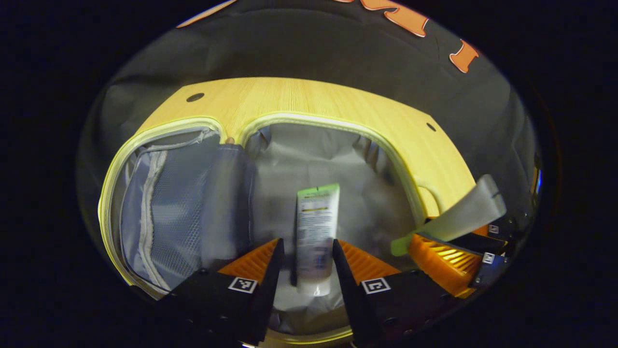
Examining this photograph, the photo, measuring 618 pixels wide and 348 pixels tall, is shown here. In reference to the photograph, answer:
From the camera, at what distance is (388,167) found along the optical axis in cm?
21.6

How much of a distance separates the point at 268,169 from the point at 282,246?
124mm

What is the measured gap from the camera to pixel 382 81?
41.9 cm

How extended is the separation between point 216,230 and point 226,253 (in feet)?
0.08

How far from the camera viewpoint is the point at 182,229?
11.6 centimetres

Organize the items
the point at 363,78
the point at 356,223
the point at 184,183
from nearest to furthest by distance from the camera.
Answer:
1. the point at 184,183
2. the point at 356,223
3. the point at 363,78

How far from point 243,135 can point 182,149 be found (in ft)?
0.37

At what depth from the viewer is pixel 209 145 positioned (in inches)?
6.85

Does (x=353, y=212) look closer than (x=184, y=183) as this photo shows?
No

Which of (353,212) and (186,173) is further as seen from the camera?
(353,212)

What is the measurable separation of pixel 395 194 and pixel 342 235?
0.335 ft

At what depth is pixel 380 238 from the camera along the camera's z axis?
0.19m

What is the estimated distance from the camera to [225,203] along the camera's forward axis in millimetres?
118

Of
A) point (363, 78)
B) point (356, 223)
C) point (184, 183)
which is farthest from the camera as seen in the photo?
point (363, 78)

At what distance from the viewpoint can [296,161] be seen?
23.8 centimetres

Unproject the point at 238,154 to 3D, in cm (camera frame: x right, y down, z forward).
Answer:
(-7.3, -2.7, 14.7)

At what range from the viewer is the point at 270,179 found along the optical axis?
210 millimetres

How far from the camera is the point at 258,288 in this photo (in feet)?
0.20

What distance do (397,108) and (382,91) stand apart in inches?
3.69

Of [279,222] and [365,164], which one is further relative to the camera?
[365,164]

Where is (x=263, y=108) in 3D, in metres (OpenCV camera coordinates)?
(-0.106, -0.182, 0.317)

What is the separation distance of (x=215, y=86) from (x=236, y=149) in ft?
1.37

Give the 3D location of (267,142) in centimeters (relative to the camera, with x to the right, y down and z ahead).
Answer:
(-6.3, -5.8, 22.1)
